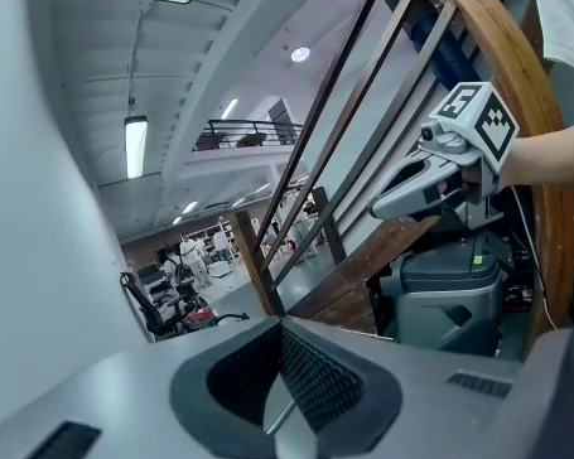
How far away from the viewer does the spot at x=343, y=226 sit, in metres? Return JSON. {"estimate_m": 2.765}
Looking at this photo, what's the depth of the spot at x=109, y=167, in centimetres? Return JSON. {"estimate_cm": 198.0}
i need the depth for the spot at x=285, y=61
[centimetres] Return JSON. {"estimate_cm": 379.6}
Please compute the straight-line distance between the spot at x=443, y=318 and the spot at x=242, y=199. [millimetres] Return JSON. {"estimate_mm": 5434}
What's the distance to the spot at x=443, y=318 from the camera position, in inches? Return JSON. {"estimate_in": 28.7}
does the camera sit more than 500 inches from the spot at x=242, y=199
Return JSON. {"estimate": false}
